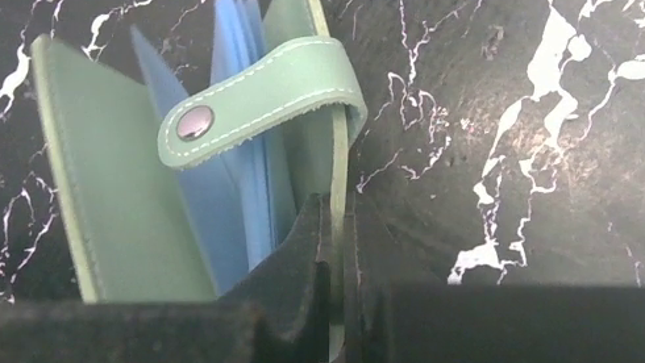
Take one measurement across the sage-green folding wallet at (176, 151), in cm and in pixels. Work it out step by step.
Actual size ≈ 7.4 cm
Edge pixels: (58, 190), (360, 92)
Apparent size = √((360 - 58)² + (190 - 92)²) = 318 px
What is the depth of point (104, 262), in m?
0.13
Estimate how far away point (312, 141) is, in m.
0.14
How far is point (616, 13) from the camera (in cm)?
19.2
